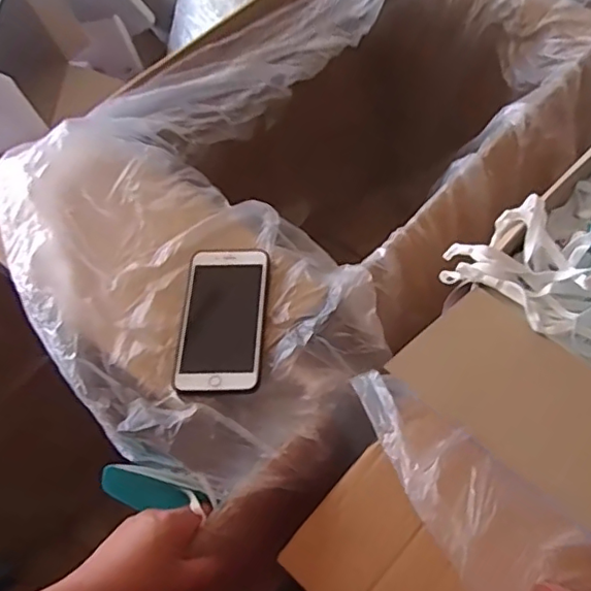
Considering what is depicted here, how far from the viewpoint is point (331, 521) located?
51.3cm

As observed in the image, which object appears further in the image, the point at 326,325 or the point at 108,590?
the point at 326,325

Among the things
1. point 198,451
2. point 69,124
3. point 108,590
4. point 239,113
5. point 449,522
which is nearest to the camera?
point 449,522

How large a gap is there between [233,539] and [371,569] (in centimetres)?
12.6

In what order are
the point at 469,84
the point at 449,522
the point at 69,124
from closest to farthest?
the point at 449,522 → the point at 69,124 → the point at 469,84

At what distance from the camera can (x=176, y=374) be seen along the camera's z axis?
1.834 ft

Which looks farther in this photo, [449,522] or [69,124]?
[69,124]

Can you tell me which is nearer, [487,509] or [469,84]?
[487,509]

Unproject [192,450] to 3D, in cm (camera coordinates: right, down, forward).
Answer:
(-8.7, 13.8, 51.6)

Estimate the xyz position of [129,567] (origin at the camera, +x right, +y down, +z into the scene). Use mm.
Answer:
(-124, 211, 450)

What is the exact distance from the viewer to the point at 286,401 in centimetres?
54.4

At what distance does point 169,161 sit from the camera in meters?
0.742

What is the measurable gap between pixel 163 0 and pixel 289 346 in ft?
4.729

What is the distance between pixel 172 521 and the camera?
0.476m

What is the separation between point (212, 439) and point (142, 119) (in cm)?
43.1

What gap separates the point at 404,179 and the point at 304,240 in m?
0.620

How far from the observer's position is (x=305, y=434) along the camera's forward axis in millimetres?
532

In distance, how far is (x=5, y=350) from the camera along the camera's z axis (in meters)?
0.772

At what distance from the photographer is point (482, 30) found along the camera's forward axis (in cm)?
93.1

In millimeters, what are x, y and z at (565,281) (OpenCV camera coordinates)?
(189, -9, 388)

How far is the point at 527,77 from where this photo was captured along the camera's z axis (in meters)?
0.851

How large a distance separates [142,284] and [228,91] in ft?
1.108

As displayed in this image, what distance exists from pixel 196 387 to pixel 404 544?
0.776 ft
